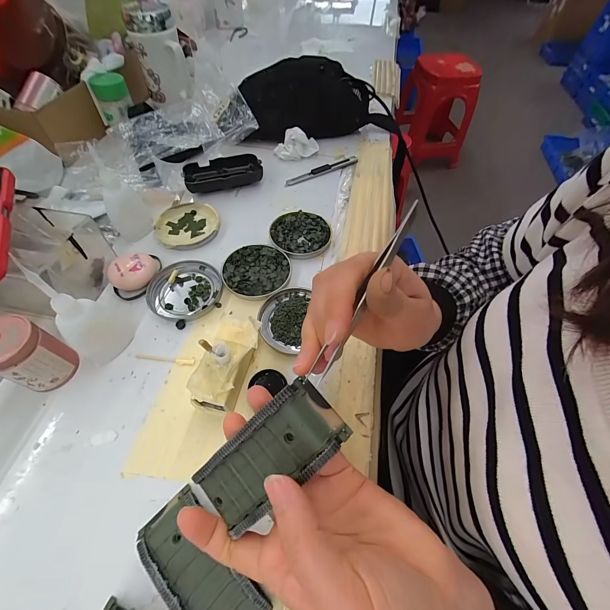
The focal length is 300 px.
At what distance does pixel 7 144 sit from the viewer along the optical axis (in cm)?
35.8

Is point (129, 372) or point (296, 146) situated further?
point (296, 146)

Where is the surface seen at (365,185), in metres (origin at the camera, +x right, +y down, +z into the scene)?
(0.091, -0.180, 0.445)

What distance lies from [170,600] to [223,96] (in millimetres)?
608

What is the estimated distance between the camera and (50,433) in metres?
0.26

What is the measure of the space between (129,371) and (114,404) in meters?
0.03

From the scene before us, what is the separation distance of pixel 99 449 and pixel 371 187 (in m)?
0.45

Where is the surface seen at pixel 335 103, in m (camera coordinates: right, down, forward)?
(0.054, -0.350, 0.516)

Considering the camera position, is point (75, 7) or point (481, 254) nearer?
point (481, 254)

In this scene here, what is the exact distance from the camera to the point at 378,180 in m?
0.46

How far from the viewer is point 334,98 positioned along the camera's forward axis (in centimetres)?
50.7

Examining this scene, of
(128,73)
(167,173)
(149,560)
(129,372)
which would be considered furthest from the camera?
(128,73)

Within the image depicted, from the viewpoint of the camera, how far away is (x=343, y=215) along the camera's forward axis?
1.353ft

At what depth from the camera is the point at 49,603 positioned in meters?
0.20

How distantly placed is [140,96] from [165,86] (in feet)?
0.21

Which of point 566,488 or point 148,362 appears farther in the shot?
point 148,362

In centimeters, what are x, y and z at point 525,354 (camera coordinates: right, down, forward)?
(14.9, 3.3, 20.0)

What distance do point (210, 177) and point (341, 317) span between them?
15.43 inches

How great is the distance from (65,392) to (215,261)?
19.5 cm

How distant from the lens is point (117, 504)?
0.23m

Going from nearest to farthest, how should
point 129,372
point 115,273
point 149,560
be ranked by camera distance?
1. point 149,560
2. point 129,372
3. point 115,273

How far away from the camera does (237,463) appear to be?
175 mm

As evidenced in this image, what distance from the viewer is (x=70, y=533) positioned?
0.710 ft
